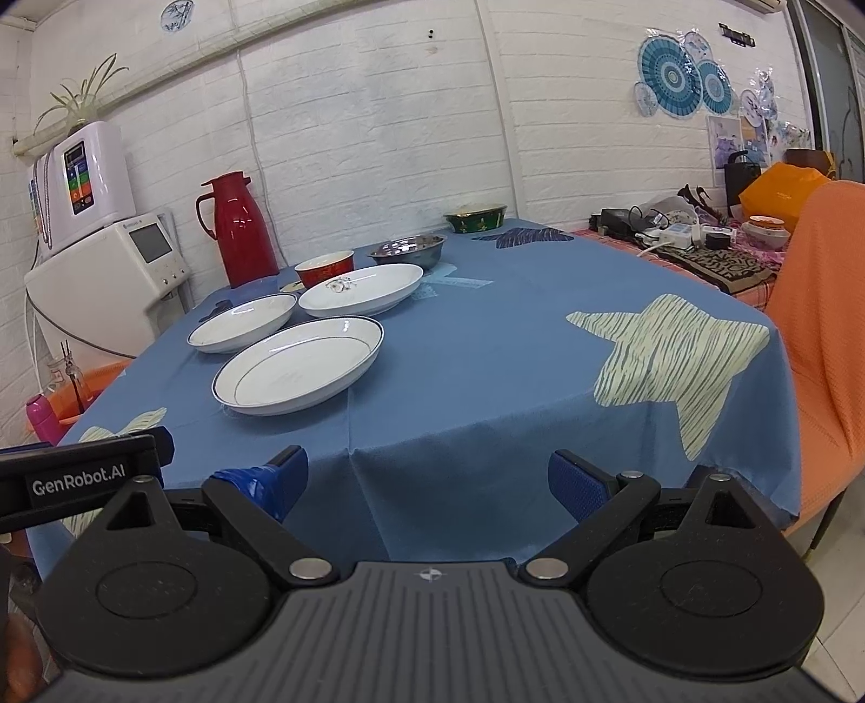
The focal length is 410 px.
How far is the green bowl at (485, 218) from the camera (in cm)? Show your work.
Real span: about 13.5 cm
Opposite edges: (450, 223), (504, 216)
Span in pixels = sqrt((504 - 450)^2 + (223 - 216)^2) = 54 px
Distance = focal length * real span / span in pixels = 410 * 13.5 / 54 = 102.5 cm
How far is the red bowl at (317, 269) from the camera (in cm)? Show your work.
Real span: about 9.6 cm
Opposite edges: (299, 278), (352, 255)
Span in pixels = sqrt((352 - 299)^2 + (278 - 255)^2) = 58 px
Distance = focal length * real span / span in pixels = 410 * 9.6 / 58 = 67.9 cm
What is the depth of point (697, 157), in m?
1.103
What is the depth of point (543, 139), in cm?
102.2
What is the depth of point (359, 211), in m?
1.029
